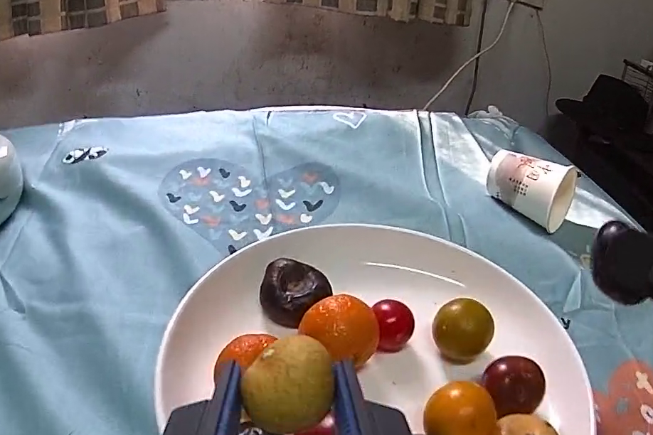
Operator: need width of the tan speckled fruit at (x=287, y=387)
I need it in cm.
Robot: 2.4 centimeters
Operator: the white plate at (x=370, y=261) or the tan speckled fruit at (x=287, y=387) nearer to camera
Robot: The tan speckled fruit
